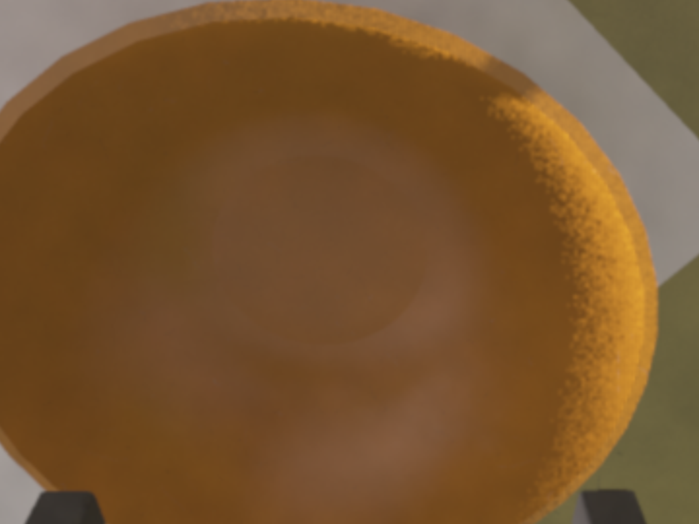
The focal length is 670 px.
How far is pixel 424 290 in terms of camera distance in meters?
0.21

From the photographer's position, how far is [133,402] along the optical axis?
0.662ft

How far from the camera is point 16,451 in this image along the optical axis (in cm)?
17.0

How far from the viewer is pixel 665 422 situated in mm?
243

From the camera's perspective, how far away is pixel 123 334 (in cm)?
20.0

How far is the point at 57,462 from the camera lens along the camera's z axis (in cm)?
17.9

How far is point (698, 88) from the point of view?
184 millimetres

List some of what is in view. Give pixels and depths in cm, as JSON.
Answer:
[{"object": "bowl", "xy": [298, 290], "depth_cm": 21.2}]

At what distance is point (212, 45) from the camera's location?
144 millimetres
